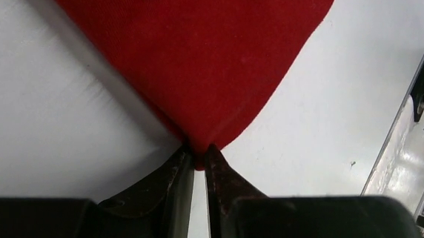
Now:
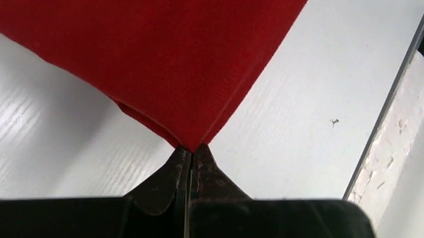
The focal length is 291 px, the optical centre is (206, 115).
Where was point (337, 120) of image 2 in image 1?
[354, 162]
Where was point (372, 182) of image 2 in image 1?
hidden
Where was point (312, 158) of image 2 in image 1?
hidden
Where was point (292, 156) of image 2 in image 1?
hidden
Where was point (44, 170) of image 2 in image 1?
out of view
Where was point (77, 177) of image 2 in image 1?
out of view
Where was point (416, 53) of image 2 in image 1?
[409, 97]
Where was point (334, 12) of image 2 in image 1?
[379, 47]
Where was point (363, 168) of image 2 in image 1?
hidden
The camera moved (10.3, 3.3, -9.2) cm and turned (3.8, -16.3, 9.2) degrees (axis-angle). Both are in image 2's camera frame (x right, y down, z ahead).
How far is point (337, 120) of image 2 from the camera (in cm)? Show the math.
Match in image 1: (354, 162)
Lens distortion: small
Corrected for the turn = (354, 162) rotated by (-3.8, 16.3, -9.2) degrees = (492, 157)
Disparity in x = 492 - 337 = 155 px
Pixels from centre = 492 - 206 = 286 px
Depth = (focal length * move right - pixels from centre * move ahead) / disparity = (291 * 10.3 - 286 * (-9.2)) / 155 = (2997.3 - (-2631.2)) / 155 = 5628.5 / 155 = 36.3 cm
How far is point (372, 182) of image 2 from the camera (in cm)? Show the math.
Match in image 1: hidden, so can't triangulate
Depth: about 39.5 cm
